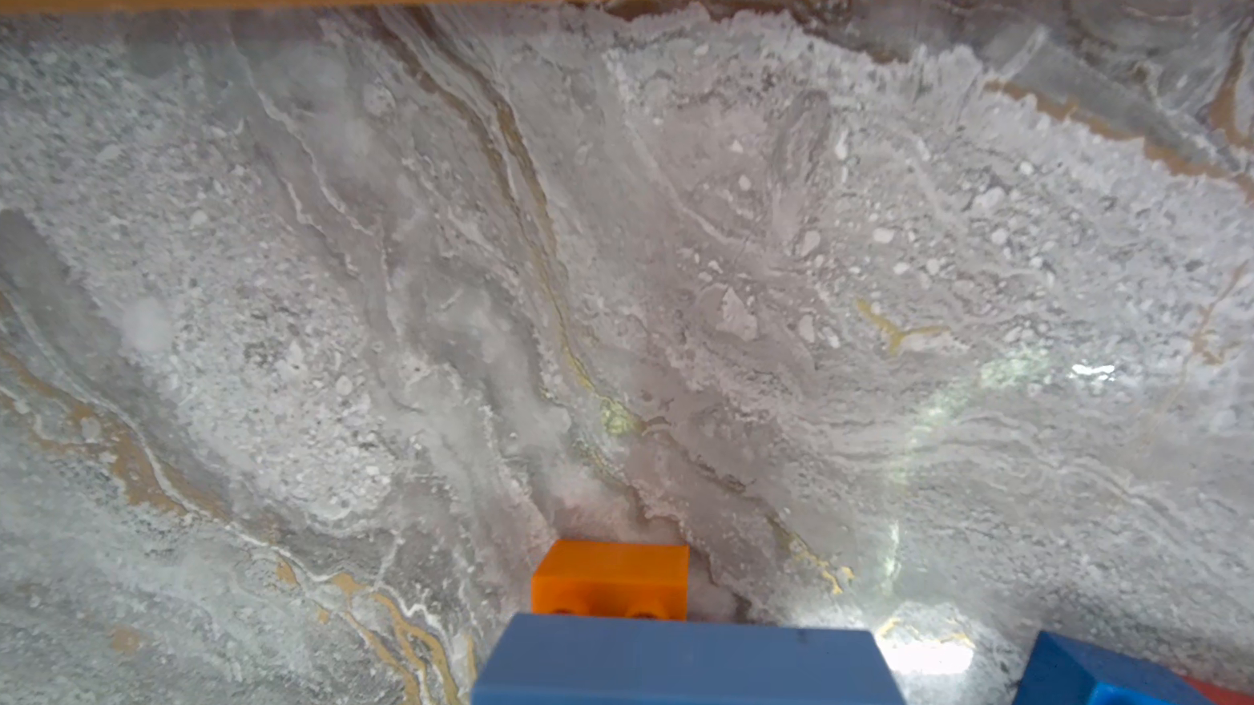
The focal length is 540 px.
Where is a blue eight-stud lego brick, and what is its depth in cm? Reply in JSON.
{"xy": [683, 680], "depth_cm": 7.9}
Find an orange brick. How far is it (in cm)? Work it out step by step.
Location: (610, 576)
Endpoints: (533, 575), (688, 583)
Size in pixels = √((688 - 533)² + (583 - 575)²) = 155 px
True size ≈ 3.1 cm
Depth = focal length × true size / size in pixels = 540 × 3.1 / 155 = 10.8 cm
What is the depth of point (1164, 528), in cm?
12.3
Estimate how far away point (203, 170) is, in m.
0.12
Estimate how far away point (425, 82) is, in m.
0.11
